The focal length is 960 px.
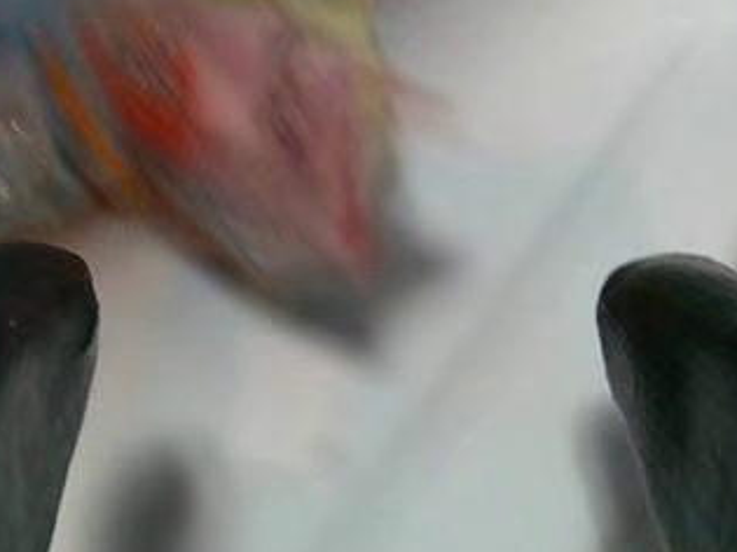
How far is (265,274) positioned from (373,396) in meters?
0.024

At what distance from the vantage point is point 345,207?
126 mm

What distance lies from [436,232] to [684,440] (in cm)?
8.2

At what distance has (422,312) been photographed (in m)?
0.151

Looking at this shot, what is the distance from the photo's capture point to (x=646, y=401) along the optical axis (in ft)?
0.324

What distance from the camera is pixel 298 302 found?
154 mm

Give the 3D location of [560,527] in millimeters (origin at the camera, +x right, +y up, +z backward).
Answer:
(22, -30, -118)

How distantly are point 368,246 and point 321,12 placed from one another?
0.151ft

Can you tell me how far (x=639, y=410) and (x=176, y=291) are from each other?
8.2cm

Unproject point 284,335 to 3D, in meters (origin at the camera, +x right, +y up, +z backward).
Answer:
(-0.013, -0.009, -0.149)

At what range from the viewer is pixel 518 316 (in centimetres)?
14.9

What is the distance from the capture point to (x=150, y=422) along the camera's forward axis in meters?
0.137

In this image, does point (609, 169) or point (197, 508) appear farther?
point (609, 169)

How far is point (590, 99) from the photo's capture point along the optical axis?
0.650ft

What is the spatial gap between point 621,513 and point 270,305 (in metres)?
0.062

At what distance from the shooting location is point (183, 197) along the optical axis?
13.6 centimetres

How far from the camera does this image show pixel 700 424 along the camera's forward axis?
3.35 inches

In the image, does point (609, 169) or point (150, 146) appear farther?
point (609, 169)

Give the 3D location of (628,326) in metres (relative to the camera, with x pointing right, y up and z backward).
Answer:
(0.027, -0.005, -0.102)

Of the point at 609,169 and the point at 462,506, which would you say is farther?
the point at 609,169

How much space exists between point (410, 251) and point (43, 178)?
2.46 inches
